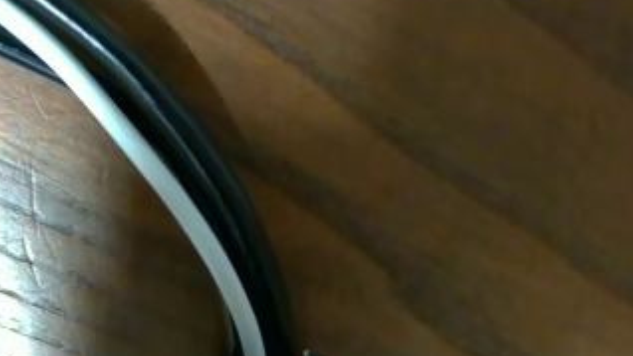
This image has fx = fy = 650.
The segment joining the surface at (387,60) and the surface at (548,283) has a length of 1.7in.
The surface at (548,283) sits 4.1in from the camera.
The vector from the surface at (446,267) to the surface at (275,76) has a length of 1.5in.
From the lens, the surface at (608,231) is about 4.1in away.
Along the camera's viewing axis, the surface at (275,76) is 3.5in out.
Seen from the camera, the surface at (365,209) lies at a depth of 3.7in.
Relative to the camera, the surface at (387,60) sits at a depth of 3.6in.
The surface at (446,267) is at a depth of 3.9in.
